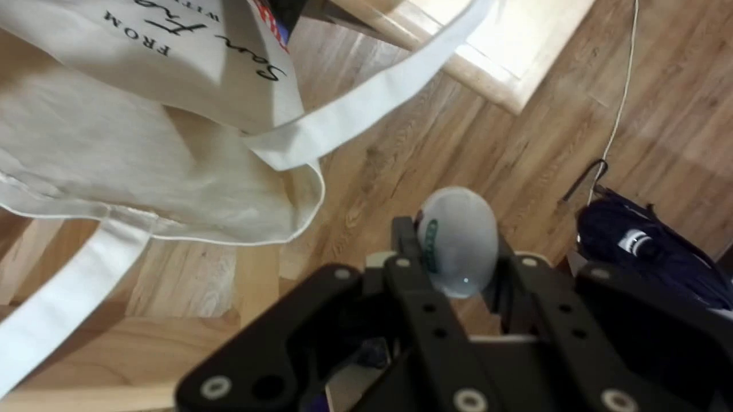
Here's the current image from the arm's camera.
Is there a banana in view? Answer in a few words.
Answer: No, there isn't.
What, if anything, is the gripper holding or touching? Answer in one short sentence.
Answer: The gripper is holding a rounded whitish object with a green mark on it.
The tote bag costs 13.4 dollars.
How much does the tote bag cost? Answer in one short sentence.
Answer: The tote bag costs 13.4 dollars.
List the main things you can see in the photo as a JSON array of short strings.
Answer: ["cream tote bag with printed text", "black gripper", "rounded whitish object with a green mark", "wood-look floor", "pale wooden furniture", "thin white cord", "dark navy fabric item"]
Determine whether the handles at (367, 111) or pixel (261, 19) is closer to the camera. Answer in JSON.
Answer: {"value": "handles at (367, 111)"}
